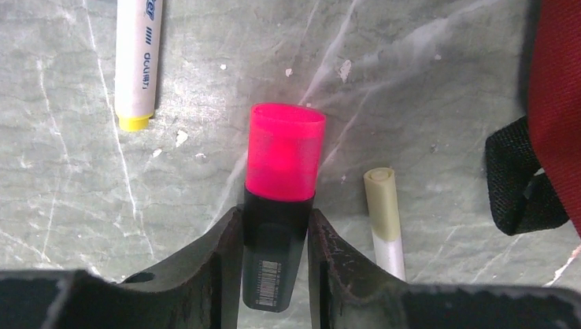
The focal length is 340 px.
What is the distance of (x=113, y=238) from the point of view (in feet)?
0.53

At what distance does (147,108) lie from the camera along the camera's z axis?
0.394 feet

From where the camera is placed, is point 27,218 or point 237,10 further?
point 27,218

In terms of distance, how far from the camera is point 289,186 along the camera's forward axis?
12.1 cm

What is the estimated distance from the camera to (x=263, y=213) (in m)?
0.13

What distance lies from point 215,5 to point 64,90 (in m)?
0.07

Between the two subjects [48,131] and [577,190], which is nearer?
[577,190]

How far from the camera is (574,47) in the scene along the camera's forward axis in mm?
92

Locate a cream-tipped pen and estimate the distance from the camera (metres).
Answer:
(384, 219), 0.144 metres

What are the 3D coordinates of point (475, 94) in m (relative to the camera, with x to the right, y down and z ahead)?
(0.068, -0.026, 0.124)

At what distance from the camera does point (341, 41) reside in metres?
0.12

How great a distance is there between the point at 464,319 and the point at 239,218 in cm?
10.1

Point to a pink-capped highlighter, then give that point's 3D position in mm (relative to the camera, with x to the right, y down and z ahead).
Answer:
(285, 152), at (-2, -4, 114)

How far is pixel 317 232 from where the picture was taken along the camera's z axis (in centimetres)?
11.0

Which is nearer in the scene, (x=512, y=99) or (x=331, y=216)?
(x=512, y=99)

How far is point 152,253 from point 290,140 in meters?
0.10

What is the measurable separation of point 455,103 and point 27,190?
181 millimetres

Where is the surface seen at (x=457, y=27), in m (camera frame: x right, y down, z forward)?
(0.056, -0.045, 0.113)

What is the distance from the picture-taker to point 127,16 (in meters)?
0.10
